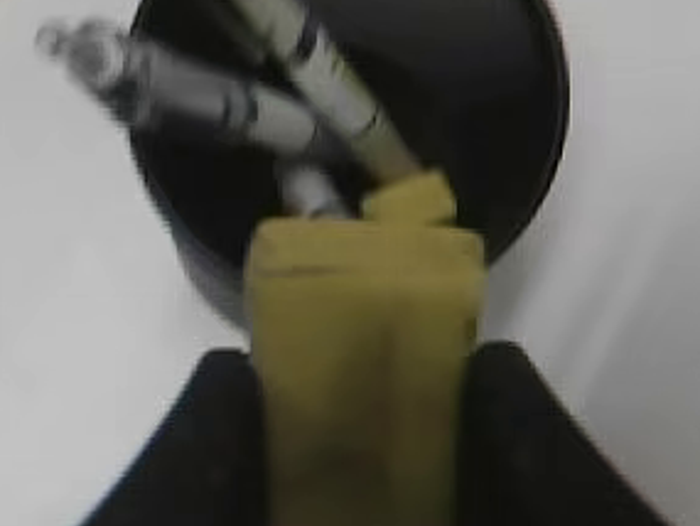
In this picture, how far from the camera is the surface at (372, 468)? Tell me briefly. 112 mm from the camera.
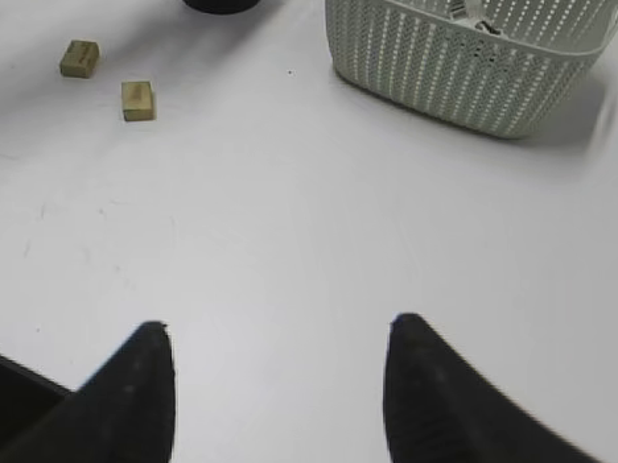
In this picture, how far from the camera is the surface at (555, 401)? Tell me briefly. 363 mm from the camera.
